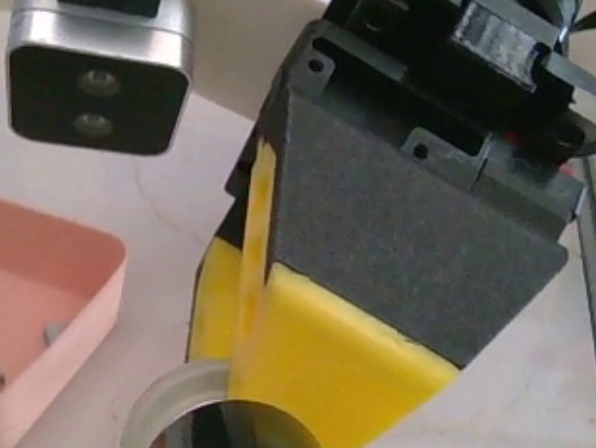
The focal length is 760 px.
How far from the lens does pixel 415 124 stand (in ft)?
0.51

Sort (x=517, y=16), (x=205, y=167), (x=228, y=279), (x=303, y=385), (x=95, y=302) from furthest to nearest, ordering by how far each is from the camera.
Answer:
(x=205, y=167), (x=95, y=302), (x=228, y=279), (x=517, y=16), (x=303, y=385)

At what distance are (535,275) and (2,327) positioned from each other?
0.31 metres

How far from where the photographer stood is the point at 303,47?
0.488 feet

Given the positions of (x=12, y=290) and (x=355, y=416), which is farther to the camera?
(x=12, y=290)

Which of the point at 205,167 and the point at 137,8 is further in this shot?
the point at 205,167

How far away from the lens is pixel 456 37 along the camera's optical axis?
14.4cm

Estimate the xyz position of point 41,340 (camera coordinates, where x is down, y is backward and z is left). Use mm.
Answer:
(59, -370, 129)

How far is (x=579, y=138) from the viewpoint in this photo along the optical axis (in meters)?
0.16

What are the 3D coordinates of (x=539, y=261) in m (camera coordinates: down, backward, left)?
(0.007, -0.138, -0.043)

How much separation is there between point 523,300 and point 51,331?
0.950 ft

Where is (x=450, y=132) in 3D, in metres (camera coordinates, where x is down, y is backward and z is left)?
(-0.018, -0.155, -0.030)

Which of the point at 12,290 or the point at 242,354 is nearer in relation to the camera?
the point at 242,354

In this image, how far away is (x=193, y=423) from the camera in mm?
92

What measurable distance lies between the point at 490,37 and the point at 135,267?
320 millimetres

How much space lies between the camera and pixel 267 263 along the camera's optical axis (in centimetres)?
12.6

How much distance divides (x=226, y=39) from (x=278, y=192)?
0.07m

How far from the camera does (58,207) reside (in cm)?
47.5

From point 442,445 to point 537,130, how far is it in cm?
22.9

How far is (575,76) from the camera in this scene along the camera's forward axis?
15.3 cm

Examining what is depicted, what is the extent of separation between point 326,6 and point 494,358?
290 mm

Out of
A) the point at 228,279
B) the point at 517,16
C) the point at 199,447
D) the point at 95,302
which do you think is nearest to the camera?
the point at 199,447

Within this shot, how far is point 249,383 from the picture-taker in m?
0.13
